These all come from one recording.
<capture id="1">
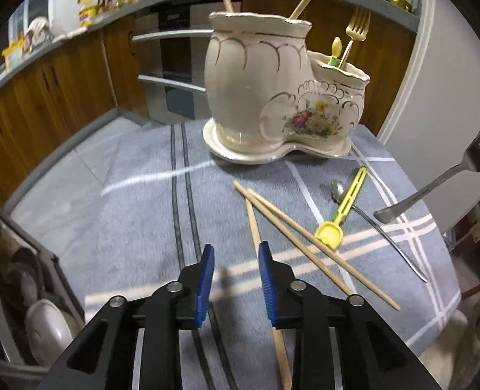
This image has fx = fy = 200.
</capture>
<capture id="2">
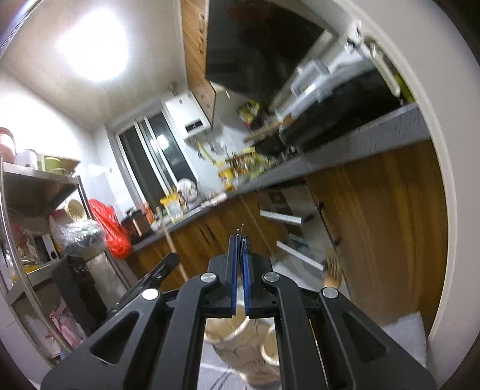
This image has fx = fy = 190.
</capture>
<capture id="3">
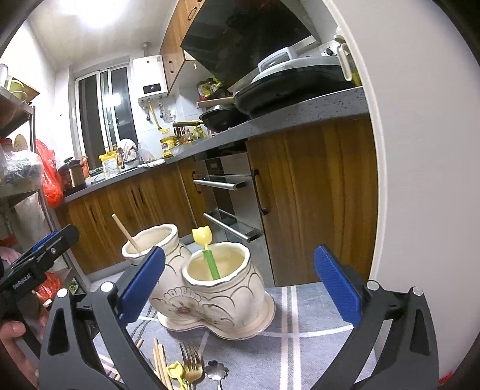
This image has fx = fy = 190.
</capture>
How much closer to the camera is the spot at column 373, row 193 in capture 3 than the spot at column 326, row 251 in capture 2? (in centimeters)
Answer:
33.9
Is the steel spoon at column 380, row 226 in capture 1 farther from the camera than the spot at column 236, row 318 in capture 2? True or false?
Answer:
false
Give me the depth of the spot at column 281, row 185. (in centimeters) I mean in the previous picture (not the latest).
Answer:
73.2
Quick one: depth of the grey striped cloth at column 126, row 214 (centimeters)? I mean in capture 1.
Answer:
16.3
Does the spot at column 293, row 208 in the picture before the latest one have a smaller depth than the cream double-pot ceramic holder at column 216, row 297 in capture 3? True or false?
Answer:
false
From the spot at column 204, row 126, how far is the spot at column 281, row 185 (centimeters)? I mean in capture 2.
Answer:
153.2
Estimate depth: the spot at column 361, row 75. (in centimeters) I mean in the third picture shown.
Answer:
13.5
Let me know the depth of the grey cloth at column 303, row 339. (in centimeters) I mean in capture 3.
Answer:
17.1
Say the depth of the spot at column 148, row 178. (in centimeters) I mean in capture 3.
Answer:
138.4
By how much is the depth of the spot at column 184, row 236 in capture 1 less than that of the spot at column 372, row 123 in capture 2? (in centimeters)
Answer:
4.1
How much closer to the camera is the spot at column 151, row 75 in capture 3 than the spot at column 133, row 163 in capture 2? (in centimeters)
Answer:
50.6
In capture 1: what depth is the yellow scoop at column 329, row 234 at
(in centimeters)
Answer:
16.2
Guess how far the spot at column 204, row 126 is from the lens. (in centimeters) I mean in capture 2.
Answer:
195.7
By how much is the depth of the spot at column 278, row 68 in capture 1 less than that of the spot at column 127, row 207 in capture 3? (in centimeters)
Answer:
119.7
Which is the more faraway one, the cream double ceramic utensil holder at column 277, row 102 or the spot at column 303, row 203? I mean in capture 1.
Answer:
spot at column 303, row 203
